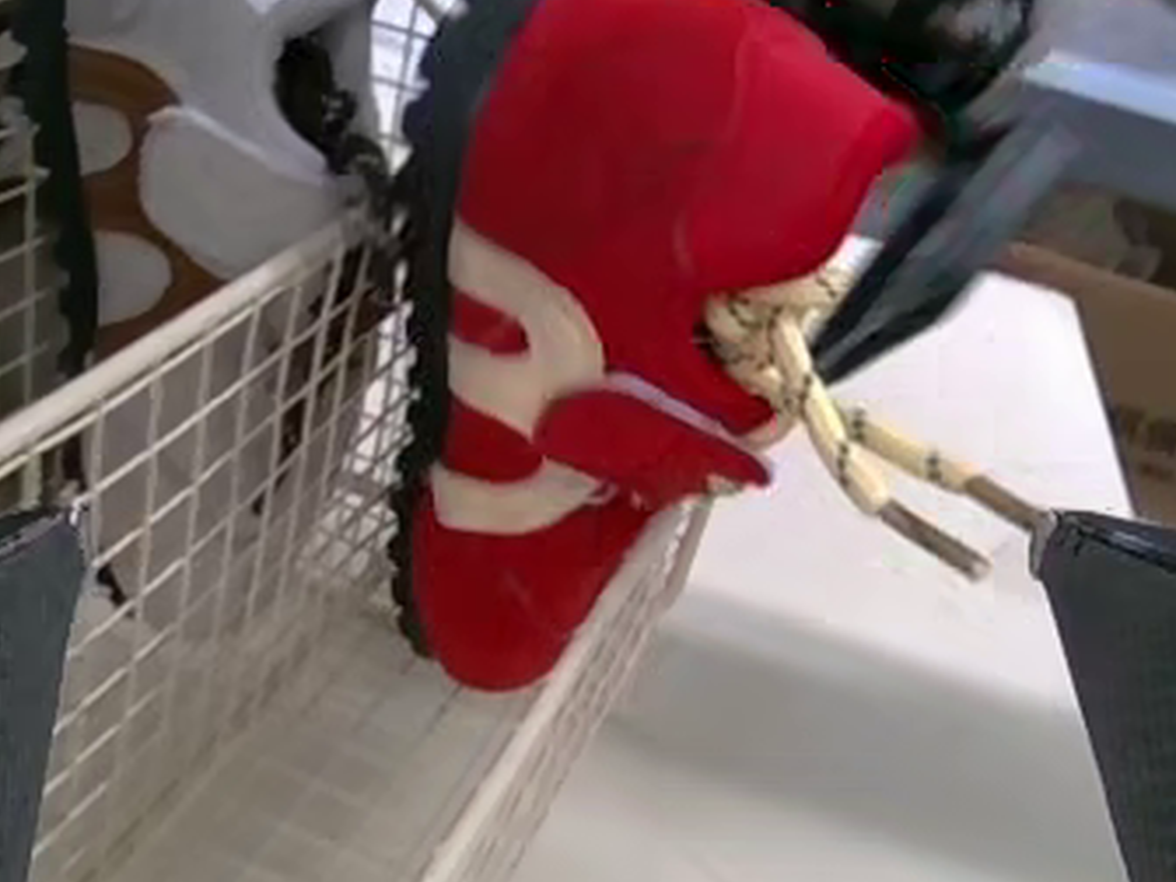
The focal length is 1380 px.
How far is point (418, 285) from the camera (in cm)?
22.5
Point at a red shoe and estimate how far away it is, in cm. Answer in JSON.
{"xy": [638, 148], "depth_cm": 19.9}
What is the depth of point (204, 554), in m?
0.261
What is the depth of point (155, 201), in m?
0.233
